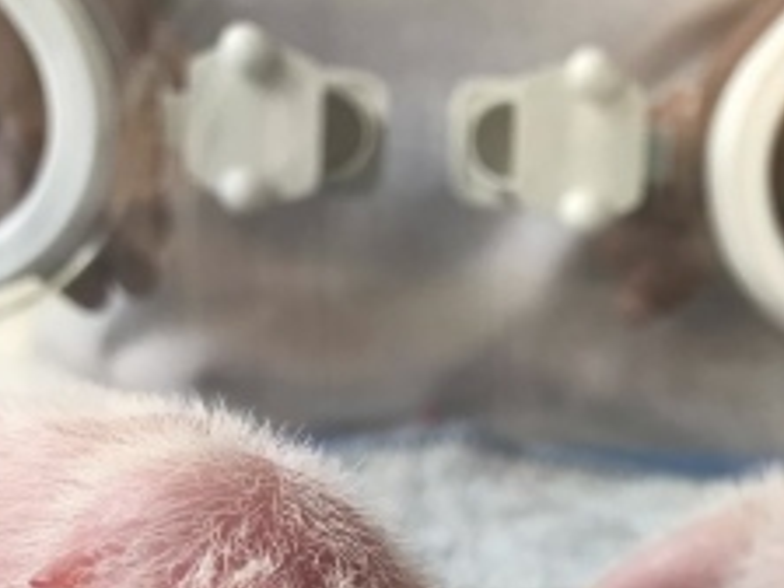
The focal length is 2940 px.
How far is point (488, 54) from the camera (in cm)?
66.9
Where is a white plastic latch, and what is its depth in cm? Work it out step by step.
Position in the image: (274, 120)
Opposite edges: (166, 110), (383, 134)
Span in pixels = √((383 - 166)² + (134 - 110)²) = 218 px
True span ≈ 4.9 cm
Depth = focal length · true span / span in pixels = 2940 · 4.9 / 218 = 66.1 cm
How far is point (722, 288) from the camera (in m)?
0.69
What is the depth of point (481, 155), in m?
0.67
